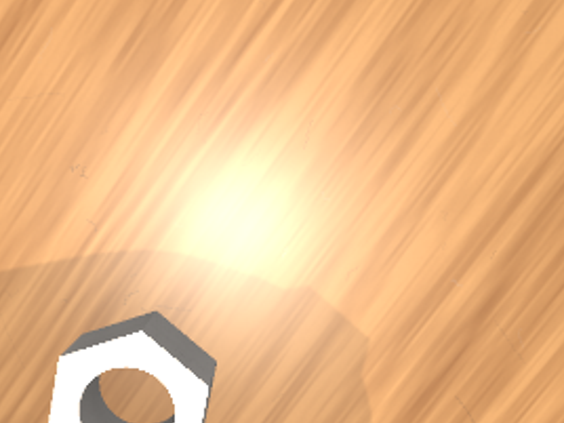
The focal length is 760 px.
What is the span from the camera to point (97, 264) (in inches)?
6.85

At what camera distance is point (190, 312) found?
0.175m

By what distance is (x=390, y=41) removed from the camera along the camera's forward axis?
0.166 meters

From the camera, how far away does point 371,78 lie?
0.549 ft

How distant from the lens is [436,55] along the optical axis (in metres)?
0.166

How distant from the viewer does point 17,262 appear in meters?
0.174
